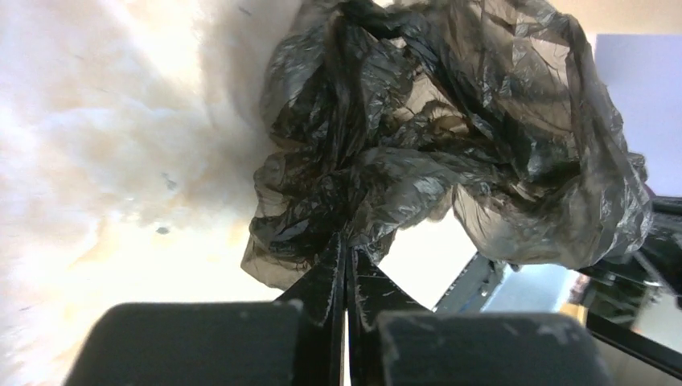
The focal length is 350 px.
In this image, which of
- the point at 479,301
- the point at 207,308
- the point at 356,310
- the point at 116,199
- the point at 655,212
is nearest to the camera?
the point at 207,308

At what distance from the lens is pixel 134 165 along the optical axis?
0.509ft

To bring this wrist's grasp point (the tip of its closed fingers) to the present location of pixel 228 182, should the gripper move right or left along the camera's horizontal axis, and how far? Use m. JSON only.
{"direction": "left", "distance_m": 0.064}

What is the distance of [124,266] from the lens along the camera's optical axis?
0.165m

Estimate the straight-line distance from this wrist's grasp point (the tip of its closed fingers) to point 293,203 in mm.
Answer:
28

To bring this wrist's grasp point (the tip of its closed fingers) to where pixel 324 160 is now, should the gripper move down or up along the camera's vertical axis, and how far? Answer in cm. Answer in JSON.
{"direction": "up", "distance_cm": 3.4}

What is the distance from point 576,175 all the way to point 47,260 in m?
0.218

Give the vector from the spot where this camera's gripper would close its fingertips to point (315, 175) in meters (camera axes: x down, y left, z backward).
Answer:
(-0.027, 0.014, -0.009)

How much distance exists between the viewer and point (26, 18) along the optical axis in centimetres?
11.9

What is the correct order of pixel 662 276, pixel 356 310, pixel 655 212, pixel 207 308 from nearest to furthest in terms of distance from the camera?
1. pixel 207 308
2. pixel 356 310
3. pixel 655 212
4. pixel 662 276

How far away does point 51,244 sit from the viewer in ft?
0.469

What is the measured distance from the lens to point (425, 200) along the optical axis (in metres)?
0.129

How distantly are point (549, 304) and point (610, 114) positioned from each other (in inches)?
30.96

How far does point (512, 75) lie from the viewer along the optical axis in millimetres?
138

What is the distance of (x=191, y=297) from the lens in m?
0.194

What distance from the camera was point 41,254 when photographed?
14.2cm

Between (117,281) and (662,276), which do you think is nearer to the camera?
(117,281)

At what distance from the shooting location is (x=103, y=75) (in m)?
0.138

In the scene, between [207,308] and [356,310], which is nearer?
[207,308]

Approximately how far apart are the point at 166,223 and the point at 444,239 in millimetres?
287

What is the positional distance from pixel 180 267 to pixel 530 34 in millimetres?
196

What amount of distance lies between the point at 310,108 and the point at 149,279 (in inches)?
4.67

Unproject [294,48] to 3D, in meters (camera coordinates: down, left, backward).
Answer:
(-0.071, 0.026, -0.170)

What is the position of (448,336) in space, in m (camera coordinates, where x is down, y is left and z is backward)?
(0.013, -0.009, -0.031)

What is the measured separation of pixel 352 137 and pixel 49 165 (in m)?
0.122

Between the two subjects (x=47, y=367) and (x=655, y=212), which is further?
(x=655, y=212)

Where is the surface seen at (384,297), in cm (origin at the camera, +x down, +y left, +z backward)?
(2.4, -0.9, -8.1)
